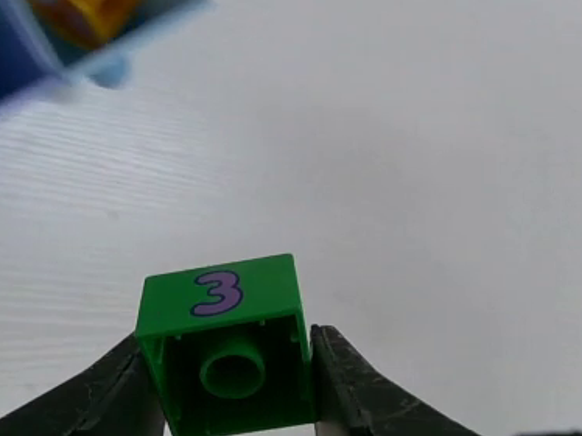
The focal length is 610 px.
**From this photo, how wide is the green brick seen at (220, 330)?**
approx. 33 millimetres

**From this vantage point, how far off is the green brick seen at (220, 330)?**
approx. 127 millimetres

